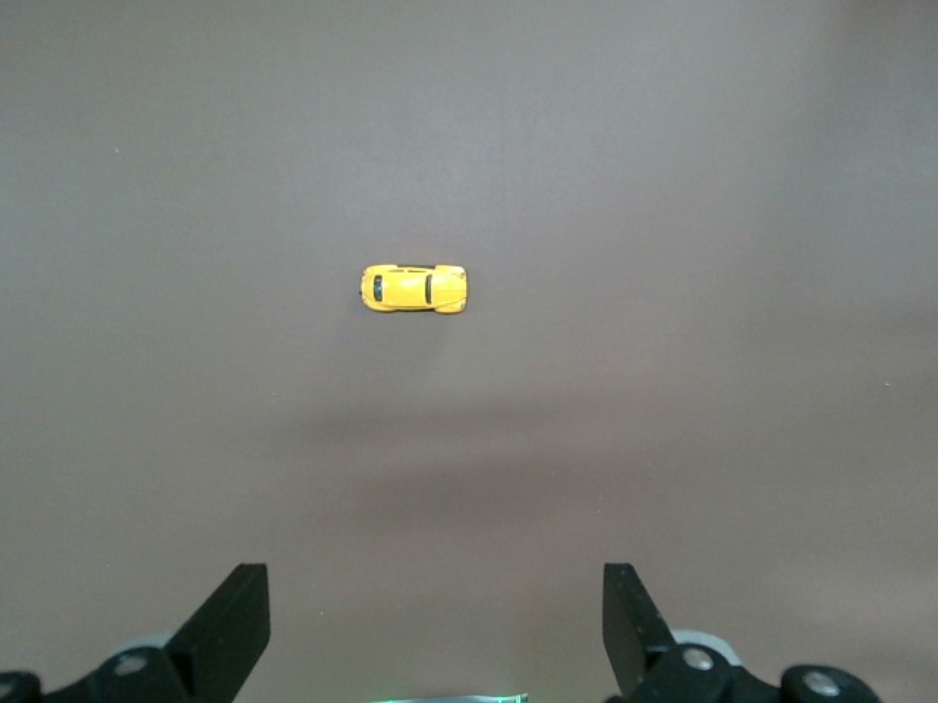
### Measured side to side, is the yellow beetle car larger than 6 cm?
no

### Actual length of the yellow beetle car, please. Measure in centimeters. Roughly is fine. Digits only.
10

### What distance separates the yellow beetle car from the camera, in centimeters? Roughly is fine. Digits only.
55

